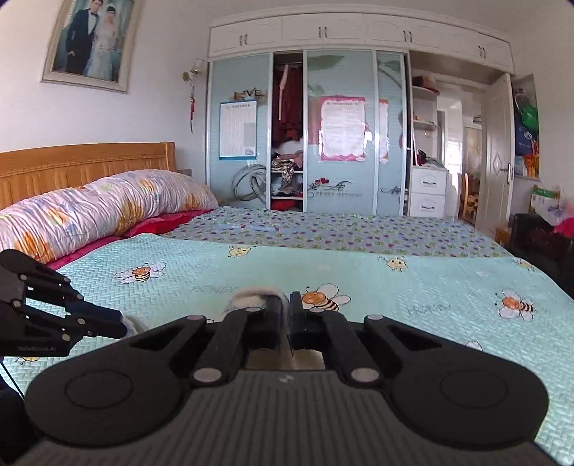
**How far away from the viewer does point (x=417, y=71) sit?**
2.23 meters

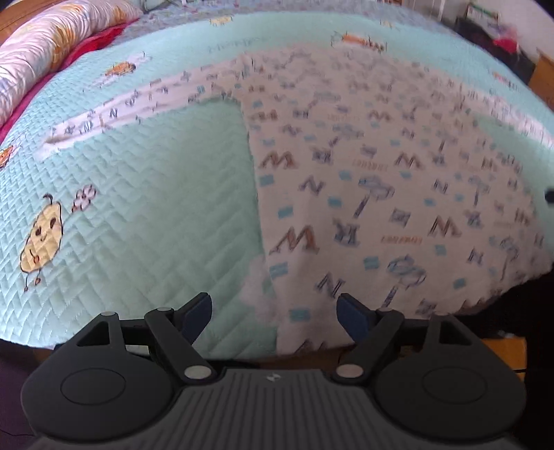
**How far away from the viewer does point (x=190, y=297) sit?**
0.17 meters

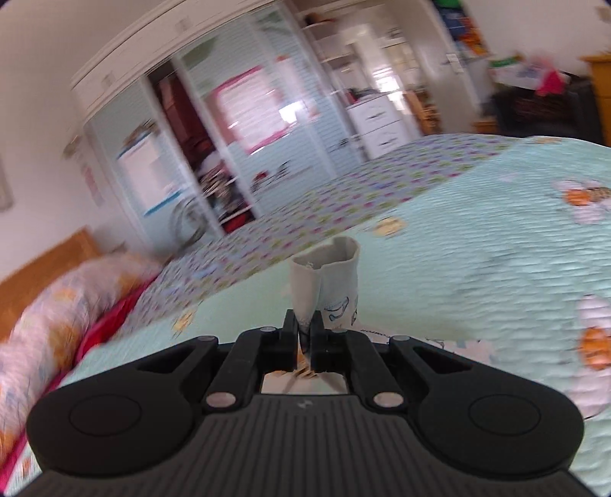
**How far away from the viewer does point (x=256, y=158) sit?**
2.17 meters

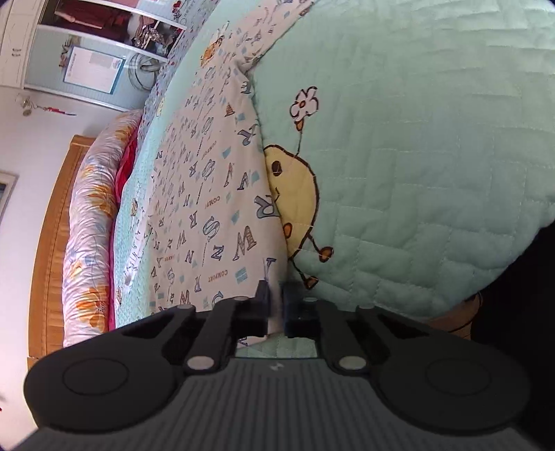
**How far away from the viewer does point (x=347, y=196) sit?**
0.13 meters

